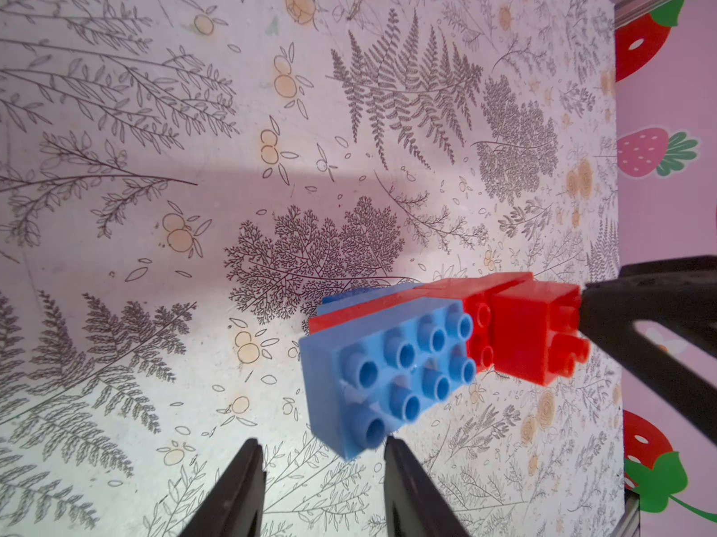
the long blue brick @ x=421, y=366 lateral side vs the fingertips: right
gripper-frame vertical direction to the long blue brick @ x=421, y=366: up
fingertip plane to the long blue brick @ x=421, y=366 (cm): 1.0
